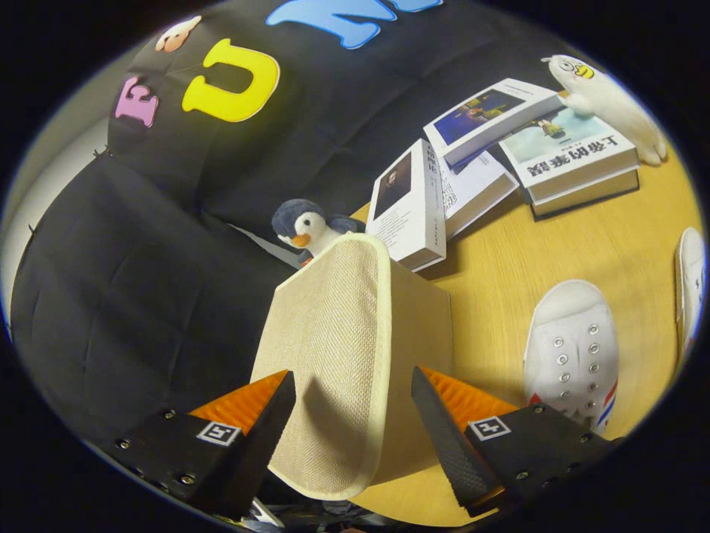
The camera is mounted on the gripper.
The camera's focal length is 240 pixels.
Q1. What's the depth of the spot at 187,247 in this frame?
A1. 34.3 inches

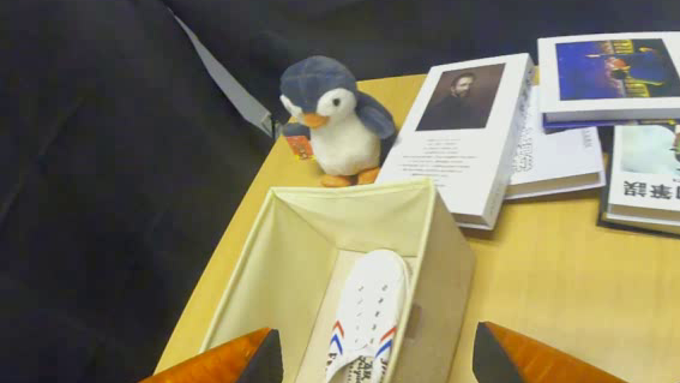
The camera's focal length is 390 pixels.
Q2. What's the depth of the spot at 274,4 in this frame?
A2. 32.1 inches

